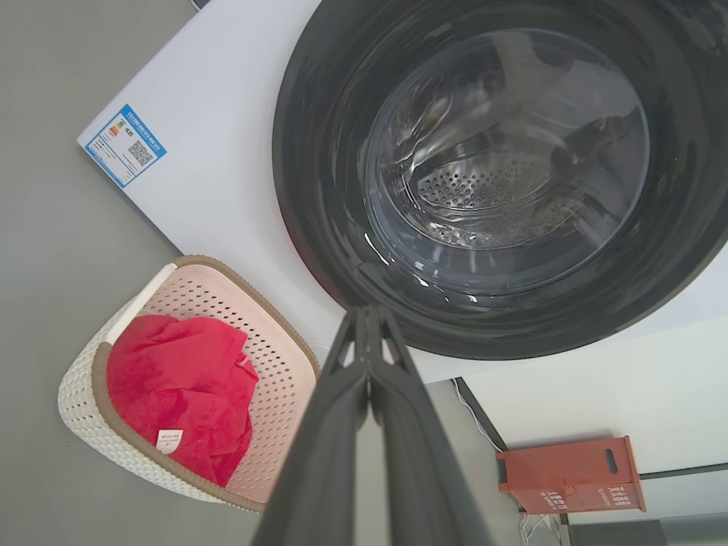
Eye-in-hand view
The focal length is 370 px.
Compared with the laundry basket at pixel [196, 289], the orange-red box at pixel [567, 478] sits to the right in the photo.
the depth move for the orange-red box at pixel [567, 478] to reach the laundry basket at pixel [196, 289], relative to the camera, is closer
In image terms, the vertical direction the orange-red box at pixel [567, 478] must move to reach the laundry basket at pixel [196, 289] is up.
